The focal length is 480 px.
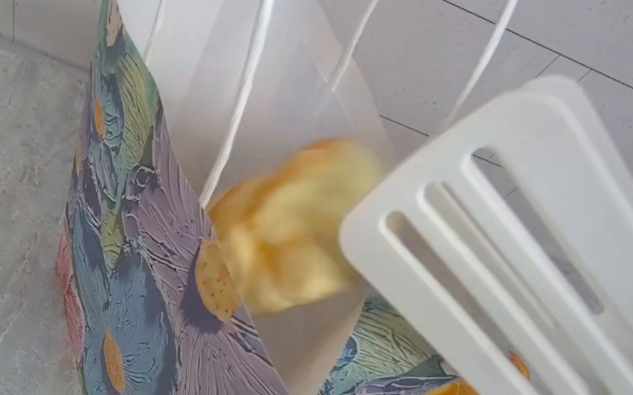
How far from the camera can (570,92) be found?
0.122 metres

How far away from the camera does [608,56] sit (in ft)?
2.021

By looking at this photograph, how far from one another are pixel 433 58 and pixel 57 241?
16.79 inches

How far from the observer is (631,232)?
11.9 centimetres

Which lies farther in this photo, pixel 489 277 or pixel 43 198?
pixel 43 198

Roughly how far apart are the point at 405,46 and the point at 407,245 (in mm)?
479

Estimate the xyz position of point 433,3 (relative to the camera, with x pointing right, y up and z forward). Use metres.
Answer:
(0.097, 0.165, 0.562)

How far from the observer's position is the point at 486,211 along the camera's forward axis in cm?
12.5

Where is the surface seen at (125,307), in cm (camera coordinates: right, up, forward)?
(-9.6, -5.1, 22.8)

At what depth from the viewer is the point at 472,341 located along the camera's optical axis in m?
0.136

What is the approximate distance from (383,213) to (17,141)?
0.443m

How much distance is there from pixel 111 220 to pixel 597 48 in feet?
1.740

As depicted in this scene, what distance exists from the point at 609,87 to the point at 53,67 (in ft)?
1.919

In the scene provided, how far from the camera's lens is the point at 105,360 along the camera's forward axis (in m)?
0.264

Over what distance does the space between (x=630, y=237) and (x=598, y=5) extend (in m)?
0.517

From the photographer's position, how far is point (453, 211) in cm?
13.0

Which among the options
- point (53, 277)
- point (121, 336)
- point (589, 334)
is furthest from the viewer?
point (53, 277)

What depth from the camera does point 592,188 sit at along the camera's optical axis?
119 millimetres

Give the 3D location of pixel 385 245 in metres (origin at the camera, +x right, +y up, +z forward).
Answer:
(0.016, -0.013, 0.134)

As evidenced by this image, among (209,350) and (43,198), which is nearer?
(209,350)

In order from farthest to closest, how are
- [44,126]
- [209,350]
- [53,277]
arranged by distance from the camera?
[44,126]
[53,277]
[209,350]

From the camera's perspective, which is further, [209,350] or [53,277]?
[53,277]

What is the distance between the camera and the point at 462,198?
0.125m
